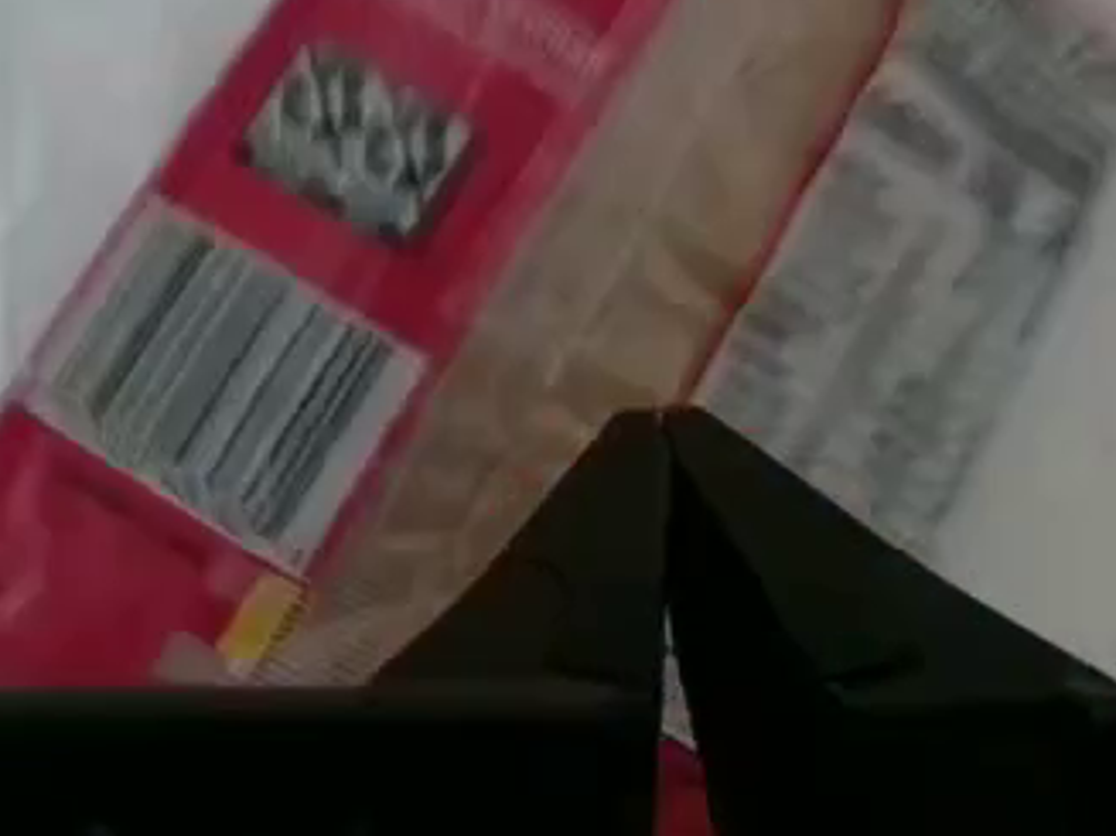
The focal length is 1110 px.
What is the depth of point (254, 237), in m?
0.130
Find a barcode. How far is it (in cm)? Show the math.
Position in the image: (226, 383)
Opposite edges: (88, 301), (360, 466)
Apparent size = sqrt((360 - 88)**2 + (466 - 301)**2) = 318 px
Actual size ~ 3.7 cm
Distance from the camera = focal length * actual size / apparent size = 1110 * 3.7 / 318 = 12.9 cm
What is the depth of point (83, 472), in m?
0.124
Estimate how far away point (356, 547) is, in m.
0.129
